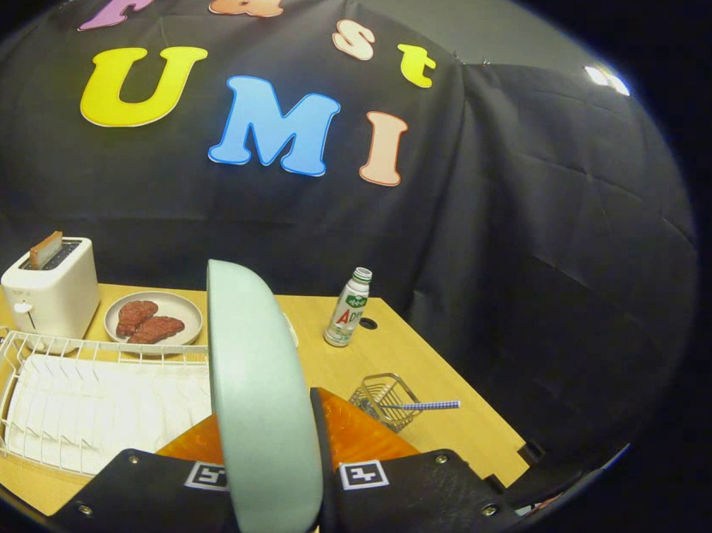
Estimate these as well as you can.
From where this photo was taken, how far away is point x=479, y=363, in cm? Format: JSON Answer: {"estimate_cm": 93.6}
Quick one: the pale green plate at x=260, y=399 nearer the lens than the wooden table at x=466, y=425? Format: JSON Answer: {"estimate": true}
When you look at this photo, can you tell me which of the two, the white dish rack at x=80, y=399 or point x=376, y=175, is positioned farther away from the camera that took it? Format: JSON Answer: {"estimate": "point x=376, y=175"}
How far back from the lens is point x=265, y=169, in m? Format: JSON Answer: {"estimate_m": 0.684}
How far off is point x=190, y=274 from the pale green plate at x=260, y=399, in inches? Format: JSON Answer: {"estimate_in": 29.2}
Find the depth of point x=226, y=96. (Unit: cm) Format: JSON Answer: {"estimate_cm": 53.3}
